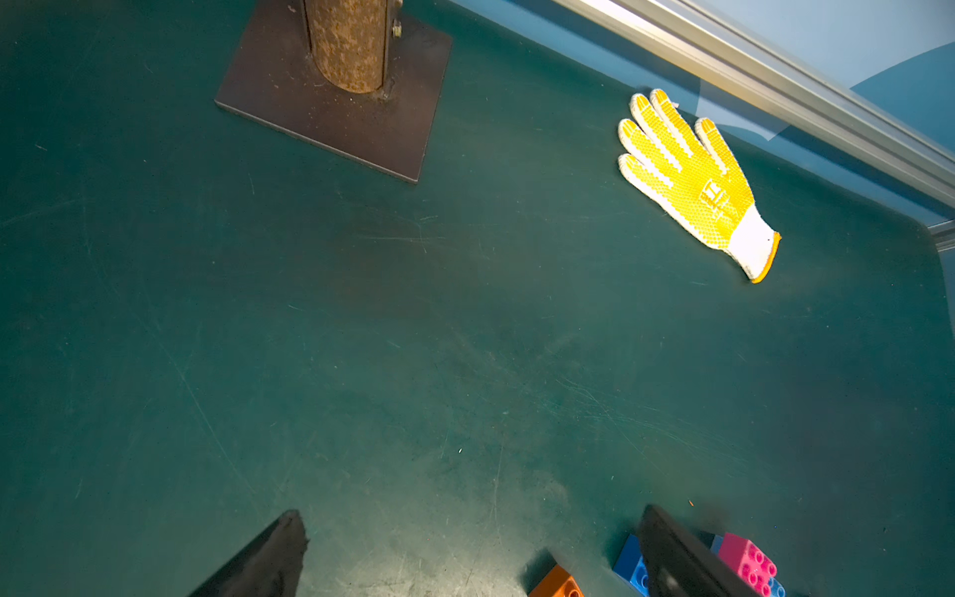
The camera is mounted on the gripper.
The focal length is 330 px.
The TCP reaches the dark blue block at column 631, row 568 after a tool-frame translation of 12.1 cm right, 18.7 cm down and 8.2 cm forward.
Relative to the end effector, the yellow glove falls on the right.
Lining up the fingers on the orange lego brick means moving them 6.1 cm right and 17.6 cm down.
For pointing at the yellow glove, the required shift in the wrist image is up.
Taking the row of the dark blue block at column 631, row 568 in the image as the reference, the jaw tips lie above it.
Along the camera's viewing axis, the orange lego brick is 23.8 cm out.
